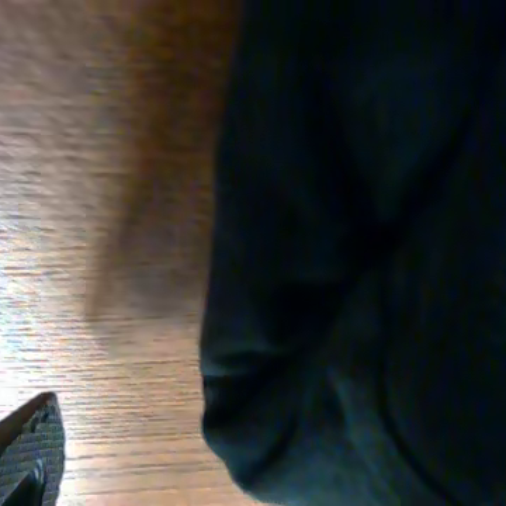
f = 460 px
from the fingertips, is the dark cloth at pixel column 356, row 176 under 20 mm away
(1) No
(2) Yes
(1) No
